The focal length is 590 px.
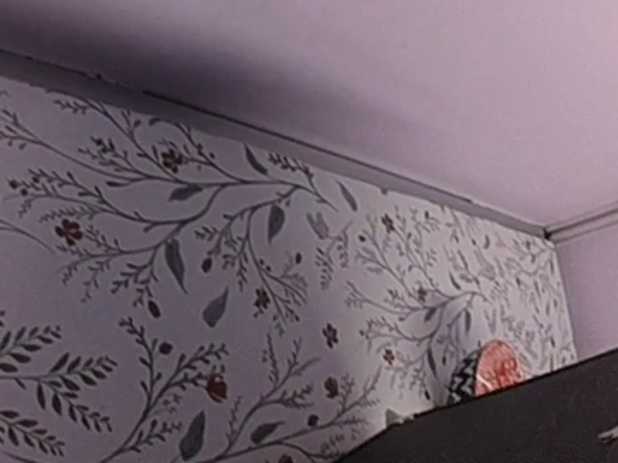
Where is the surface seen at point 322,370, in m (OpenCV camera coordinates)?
(0.010, 0.101, 0.417)

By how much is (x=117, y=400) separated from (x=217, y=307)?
0.09 meters

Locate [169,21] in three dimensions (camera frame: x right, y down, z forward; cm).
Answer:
(-8.0, -12.1, 31.7)

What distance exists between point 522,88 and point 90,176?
0.34 meters

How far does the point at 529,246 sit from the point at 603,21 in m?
0.49

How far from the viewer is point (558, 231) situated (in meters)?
0.94

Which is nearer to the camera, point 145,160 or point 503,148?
point 145,160

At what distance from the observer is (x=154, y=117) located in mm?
369

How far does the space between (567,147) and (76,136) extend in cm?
50.6

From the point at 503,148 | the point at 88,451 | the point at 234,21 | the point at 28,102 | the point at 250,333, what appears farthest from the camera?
the point at 503,148

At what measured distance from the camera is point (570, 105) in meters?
0.50

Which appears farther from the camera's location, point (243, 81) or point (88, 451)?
point (243, 81)

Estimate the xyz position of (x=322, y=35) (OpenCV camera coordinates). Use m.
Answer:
(0.009, -0.122, 0.352)

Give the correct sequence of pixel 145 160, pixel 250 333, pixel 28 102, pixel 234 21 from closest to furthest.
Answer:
1. pixel 28 102
2. pixel 234 21
3. pixel 145 160
4. pixel 250 333

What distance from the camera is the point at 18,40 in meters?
0.30

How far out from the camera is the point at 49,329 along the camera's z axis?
276 millimetres

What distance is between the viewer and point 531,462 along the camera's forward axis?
20.9cm

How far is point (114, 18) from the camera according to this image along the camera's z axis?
30.4 centimetres

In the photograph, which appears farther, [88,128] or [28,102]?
[88,128]

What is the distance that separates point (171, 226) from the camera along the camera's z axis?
35.5 centimetres

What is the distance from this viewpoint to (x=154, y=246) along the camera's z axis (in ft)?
1.12

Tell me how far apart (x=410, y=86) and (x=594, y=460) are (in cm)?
31.7

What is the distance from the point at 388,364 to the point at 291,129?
209 millimetres
